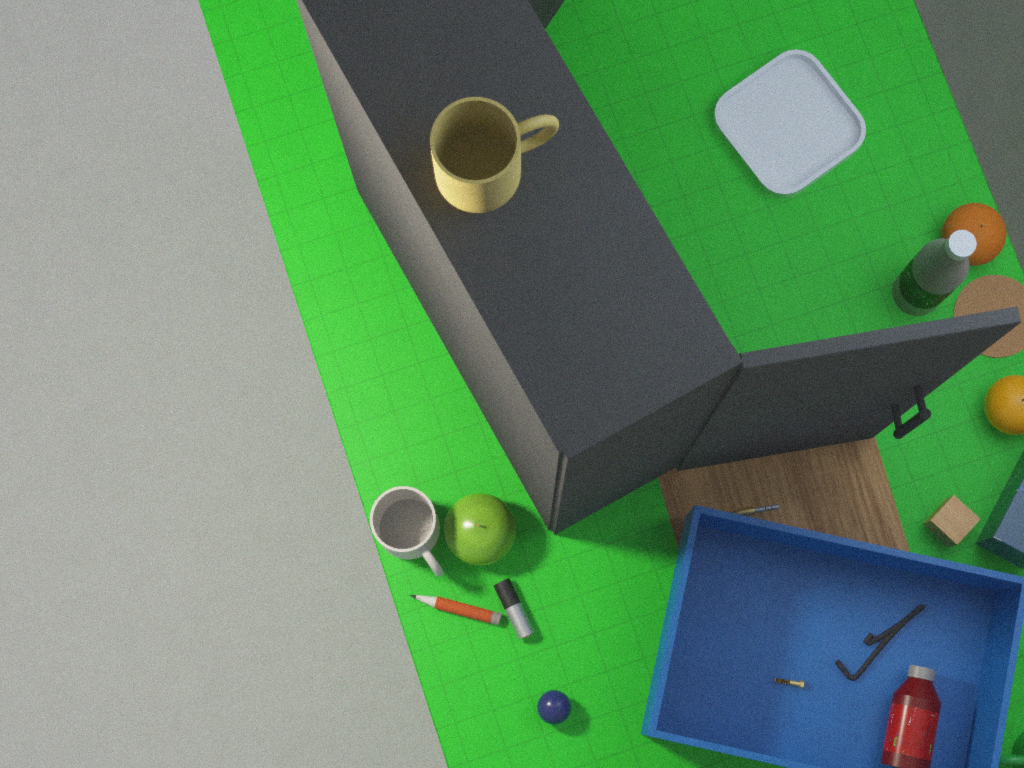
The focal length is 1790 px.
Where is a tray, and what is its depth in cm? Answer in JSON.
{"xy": [789, 124], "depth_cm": 220.8}
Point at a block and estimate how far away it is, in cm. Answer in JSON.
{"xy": [951, 521], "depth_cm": 208.1}
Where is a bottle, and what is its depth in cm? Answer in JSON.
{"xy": [933, 273], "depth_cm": 201.3}
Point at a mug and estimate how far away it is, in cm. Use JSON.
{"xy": [406, 525], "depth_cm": 212.2}
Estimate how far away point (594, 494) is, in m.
1.903
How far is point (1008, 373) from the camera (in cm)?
215.4
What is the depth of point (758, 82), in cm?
221.8
